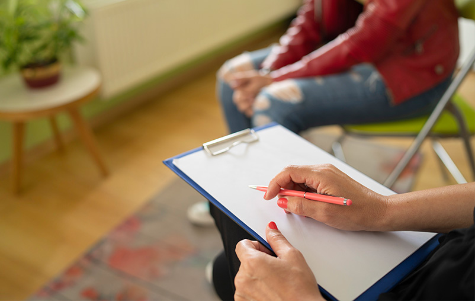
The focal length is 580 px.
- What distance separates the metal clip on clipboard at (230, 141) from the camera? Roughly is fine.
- It's roughly 106cm from the lens.
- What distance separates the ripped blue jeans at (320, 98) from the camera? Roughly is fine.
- It's roughly 144cm from the lens.
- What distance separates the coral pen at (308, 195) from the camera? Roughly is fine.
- It's roughly 89cm from the lens.
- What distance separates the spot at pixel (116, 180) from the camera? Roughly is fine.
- It's roughly 206cm from the lens.
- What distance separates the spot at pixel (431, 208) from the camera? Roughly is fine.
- It's roughly 90cm from the lens.
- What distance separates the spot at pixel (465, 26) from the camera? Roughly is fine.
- It's roughly 175cm from the lens.
